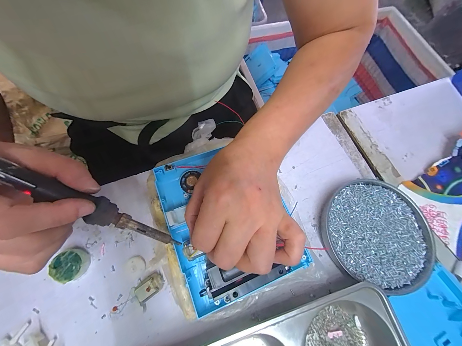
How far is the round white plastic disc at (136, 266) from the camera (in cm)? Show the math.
Endpoints: (135, 255), (135, 278)
Actual size ≈ 2.7 cm
Apparent size = 278 − 255 = 23 px
Focal length ≈ 190 px
Distance from the camera = focal length × actual size / apparent size = 190 × 2.7 / 23 = 22.3 cm
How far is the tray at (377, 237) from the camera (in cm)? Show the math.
Endpoints: (388, 183), (388, 295)
Actual size ≈ 14.6 cm
Apparent size = 295 − 183 = 112 px
Distance from the camera = focal length × actual size / apparent size = 190 × 14.6 / 112 = 24.8 cm
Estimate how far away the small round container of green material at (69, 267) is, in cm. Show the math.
Endpoints: (53, 279), (87, 251)
Actual size ≈ 5.0 cm
Apparent size = √((87 − 53)² + (279 − 251)²) = 44 px
Distance from the camera = focal length × actual size / apparent size = 190 × 5.0 / 44 = 21.6 cm
